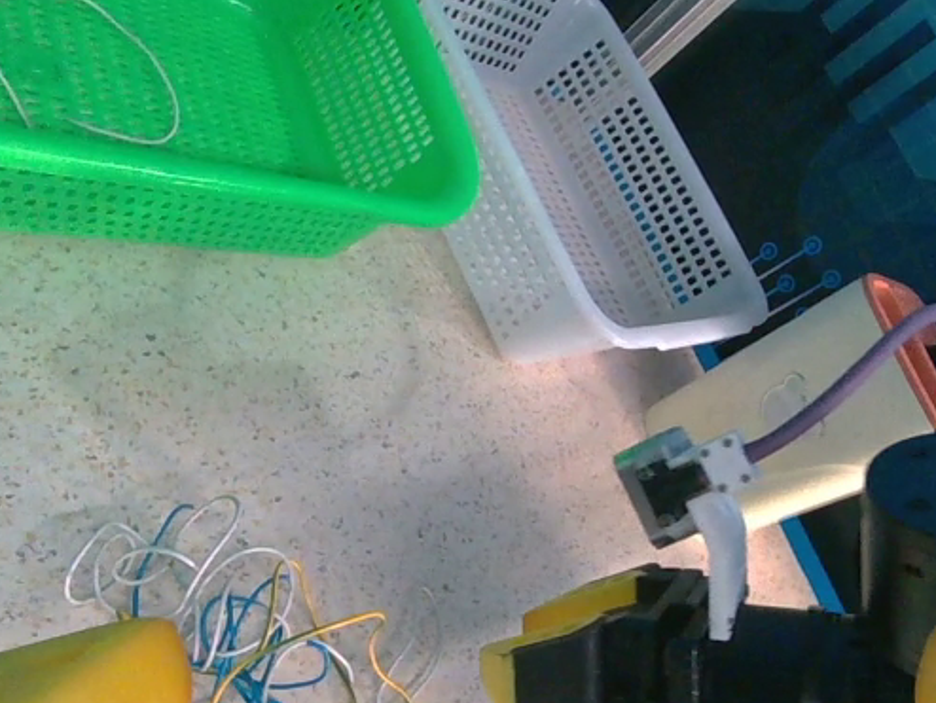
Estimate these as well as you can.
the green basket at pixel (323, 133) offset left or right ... 148 millimetres to the left.
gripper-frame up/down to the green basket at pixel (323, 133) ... 7 millimetres up.
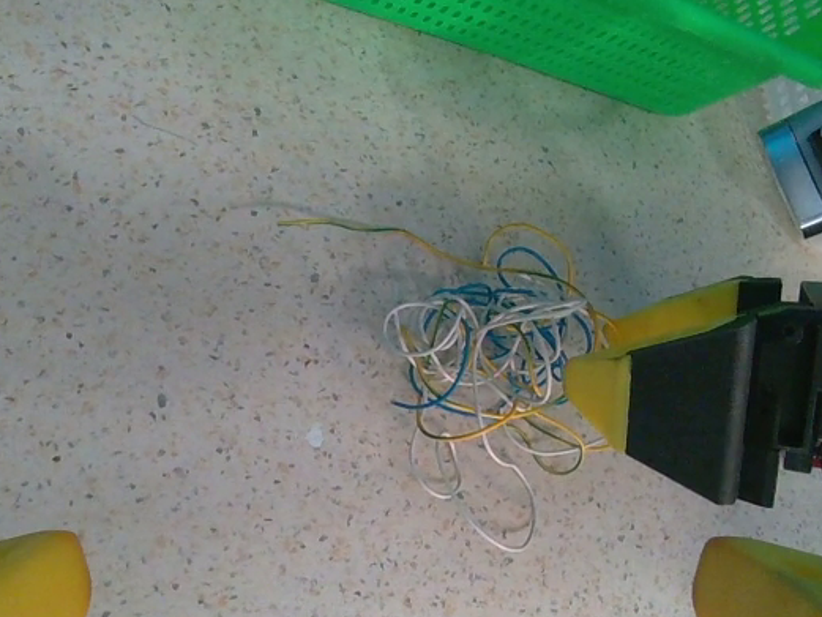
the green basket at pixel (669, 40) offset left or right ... 144 millimetres to the right.
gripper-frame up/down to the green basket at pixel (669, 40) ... 69 millimetres up.
